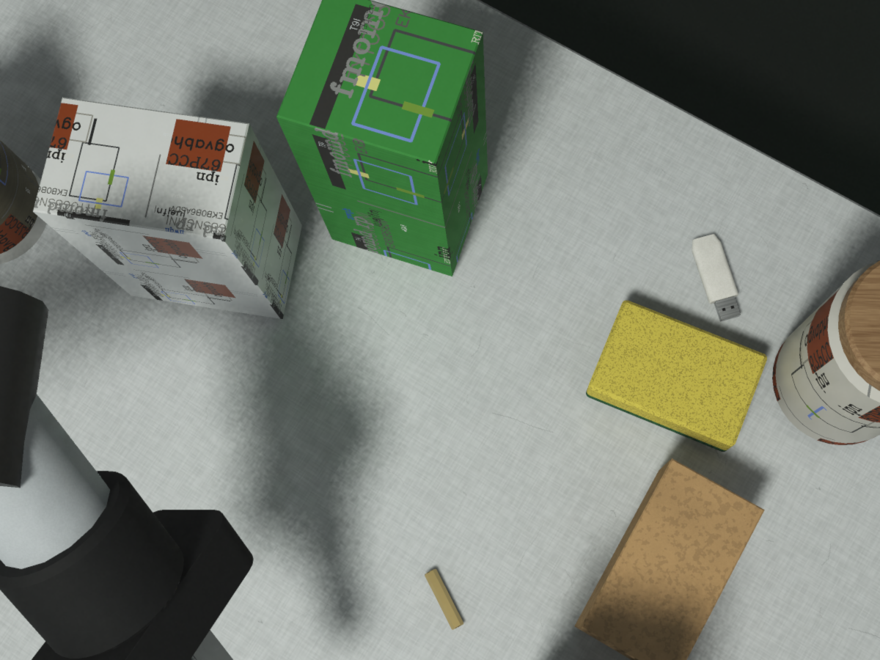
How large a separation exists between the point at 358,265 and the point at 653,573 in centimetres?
25.5

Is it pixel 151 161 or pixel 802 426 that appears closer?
pixel 151 161

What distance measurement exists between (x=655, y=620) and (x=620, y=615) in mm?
18

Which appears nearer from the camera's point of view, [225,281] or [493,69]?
[225,281]

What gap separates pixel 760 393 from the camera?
69.4cm

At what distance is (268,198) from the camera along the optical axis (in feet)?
2.100

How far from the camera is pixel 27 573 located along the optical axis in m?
0.441

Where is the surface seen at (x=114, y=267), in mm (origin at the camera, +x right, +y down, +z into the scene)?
(-181, -35, 661)

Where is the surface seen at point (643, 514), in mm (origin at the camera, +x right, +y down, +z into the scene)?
(107, 97, 626)

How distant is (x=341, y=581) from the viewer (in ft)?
2.236

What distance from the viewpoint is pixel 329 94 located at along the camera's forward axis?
0.550 m

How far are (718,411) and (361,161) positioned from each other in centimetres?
25.0

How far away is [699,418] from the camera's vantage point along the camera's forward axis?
0.665m

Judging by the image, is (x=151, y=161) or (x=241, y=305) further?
(x=241, y=305)

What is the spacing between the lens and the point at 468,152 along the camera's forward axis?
628 millimetres

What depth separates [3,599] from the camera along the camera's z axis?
2.261 ft

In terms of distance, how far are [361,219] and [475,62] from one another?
13.8cm
